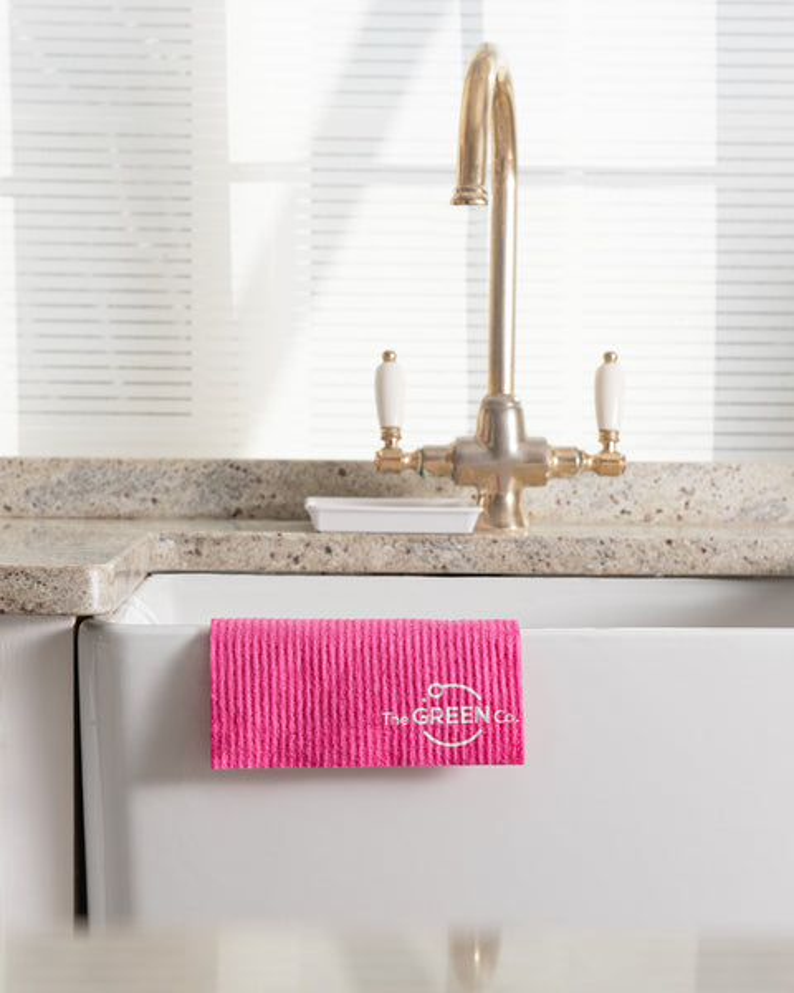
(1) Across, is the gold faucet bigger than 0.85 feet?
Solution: no
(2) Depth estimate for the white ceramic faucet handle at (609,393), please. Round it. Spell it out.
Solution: four feet
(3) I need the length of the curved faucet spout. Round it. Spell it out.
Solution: one foot
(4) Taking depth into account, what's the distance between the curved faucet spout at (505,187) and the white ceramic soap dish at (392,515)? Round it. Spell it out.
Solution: one foot
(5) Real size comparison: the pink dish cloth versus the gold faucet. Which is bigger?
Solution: the gold faucet
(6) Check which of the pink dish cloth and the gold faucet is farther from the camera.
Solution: the gold faucet
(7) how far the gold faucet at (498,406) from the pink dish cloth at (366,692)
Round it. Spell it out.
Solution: one foot
